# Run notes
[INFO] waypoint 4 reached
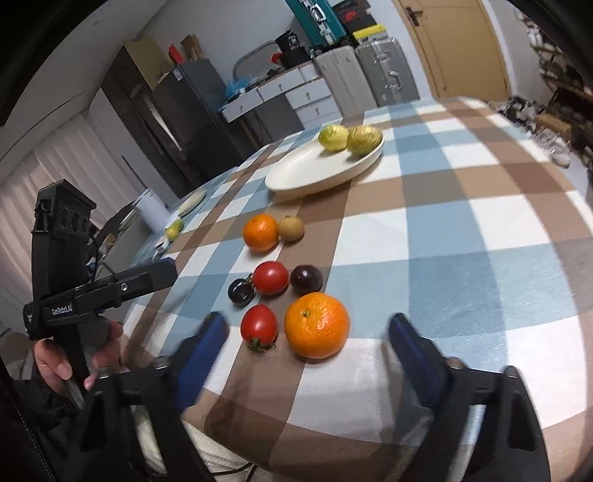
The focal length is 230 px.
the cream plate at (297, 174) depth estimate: 37 cm
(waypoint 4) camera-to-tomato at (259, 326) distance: 15 cm
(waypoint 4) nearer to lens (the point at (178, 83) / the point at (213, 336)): the point at (213, 336)
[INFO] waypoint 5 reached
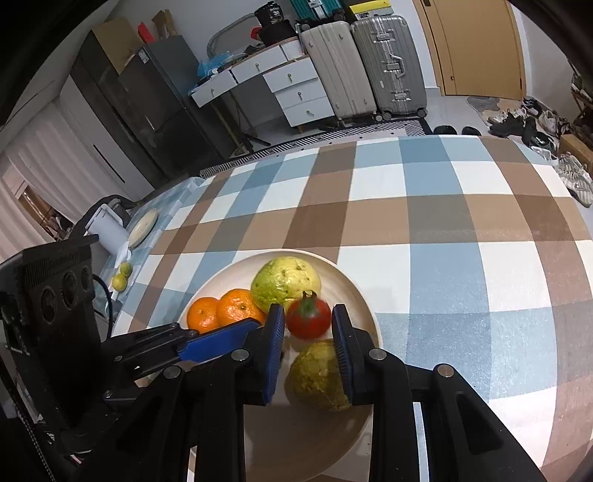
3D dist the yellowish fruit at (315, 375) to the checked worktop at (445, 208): 20 cm
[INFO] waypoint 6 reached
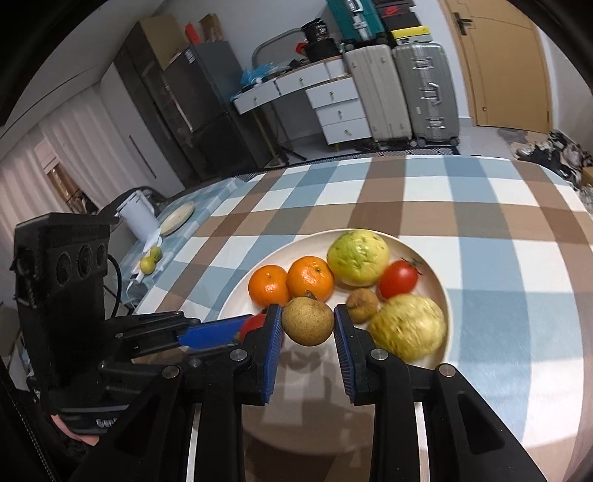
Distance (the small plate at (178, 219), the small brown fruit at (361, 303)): 86 cm
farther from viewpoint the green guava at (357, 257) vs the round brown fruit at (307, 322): the green guava
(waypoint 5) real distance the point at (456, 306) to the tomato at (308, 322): 11 cm
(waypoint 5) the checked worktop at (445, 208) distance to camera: 20 cm
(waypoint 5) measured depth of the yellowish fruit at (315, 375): 11 cm
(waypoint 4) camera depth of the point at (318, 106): 159 cm
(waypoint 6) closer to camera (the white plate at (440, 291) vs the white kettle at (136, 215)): the white plate
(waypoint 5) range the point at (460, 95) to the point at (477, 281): 227 cm
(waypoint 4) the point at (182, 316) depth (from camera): 25 cm
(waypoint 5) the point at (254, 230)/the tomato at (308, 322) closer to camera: the tomato at (308, 322)
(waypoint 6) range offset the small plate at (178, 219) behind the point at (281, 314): 68 cm
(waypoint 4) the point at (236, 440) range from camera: 12 cm
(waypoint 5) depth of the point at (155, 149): 192 cm
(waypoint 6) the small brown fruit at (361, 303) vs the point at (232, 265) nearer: the small brown fruit at (361, 303)
